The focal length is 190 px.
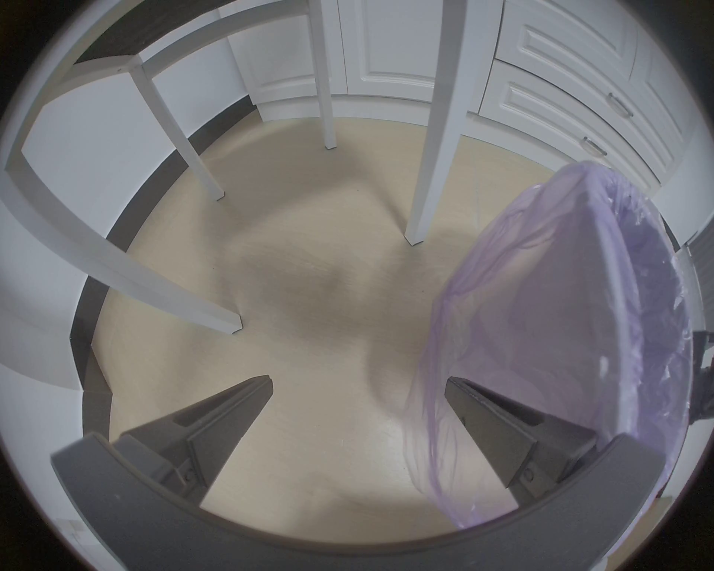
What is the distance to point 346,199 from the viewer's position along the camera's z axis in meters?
0.369

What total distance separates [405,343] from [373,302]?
0.075 meters

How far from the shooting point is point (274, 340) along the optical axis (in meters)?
0.270

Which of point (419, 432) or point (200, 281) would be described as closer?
point (419, 432)

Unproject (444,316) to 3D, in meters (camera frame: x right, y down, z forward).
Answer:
(0.130, 0.045, 0.267)

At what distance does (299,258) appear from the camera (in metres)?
0.321

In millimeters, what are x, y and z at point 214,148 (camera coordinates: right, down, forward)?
(-580, -562, 562)

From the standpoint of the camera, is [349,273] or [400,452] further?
[349,273]

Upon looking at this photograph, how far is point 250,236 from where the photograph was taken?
35.2cm

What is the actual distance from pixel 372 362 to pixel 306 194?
1.157 ft

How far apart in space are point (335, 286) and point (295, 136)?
547mm

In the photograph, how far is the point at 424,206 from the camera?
9.10 inches

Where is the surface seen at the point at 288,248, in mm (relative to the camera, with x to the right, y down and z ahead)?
(-123, -68, 332)

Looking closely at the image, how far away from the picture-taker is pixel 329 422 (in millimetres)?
221

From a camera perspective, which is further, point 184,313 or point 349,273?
point 349,273

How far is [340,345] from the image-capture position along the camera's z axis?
26.2 cm

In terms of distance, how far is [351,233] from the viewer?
334mm

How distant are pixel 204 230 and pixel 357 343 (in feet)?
1.440

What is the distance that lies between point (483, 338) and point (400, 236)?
214 mm

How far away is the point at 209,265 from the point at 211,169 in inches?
16.97

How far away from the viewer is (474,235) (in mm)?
320

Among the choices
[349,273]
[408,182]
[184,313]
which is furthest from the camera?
[408,182]

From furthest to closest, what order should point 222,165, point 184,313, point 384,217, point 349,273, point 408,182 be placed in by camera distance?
1. point 222,165
2. point 408,182
3. point 384,217
4. point 349,273
5. point 184,313
